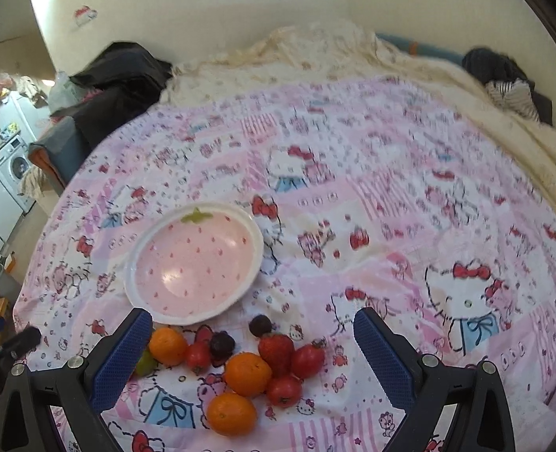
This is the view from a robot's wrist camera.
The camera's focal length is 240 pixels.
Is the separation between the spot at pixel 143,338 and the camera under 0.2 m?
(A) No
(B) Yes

(B)

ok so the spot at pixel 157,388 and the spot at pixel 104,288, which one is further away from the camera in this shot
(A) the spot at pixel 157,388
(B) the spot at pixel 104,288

(B)

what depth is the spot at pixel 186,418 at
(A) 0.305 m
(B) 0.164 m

(B)

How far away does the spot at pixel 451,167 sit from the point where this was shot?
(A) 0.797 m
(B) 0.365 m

(B)

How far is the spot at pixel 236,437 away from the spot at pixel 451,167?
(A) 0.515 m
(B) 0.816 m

(A)

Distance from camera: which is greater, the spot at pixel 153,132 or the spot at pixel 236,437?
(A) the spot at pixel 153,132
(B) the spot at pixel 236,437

(A)

